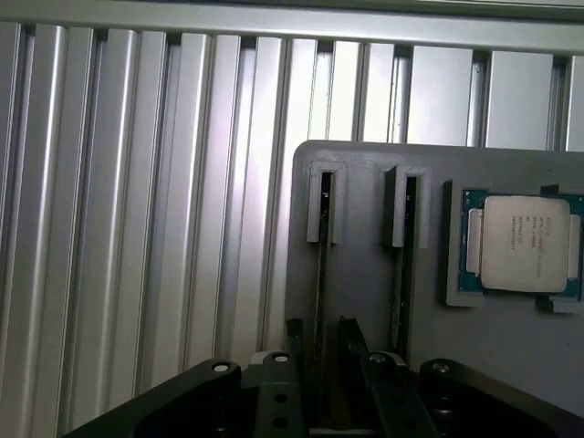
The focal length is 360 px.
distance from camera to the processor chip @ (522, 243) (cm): 15.7
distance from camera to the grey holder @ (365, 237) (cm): 17.4
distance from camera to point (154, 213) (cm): 18.9
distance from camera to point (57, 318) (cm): 18.8
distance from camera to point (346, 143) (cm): 17.6
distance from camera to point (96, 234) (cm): 18.9
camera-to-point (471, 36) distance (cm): 18.1
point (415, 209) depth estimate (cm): 15.1
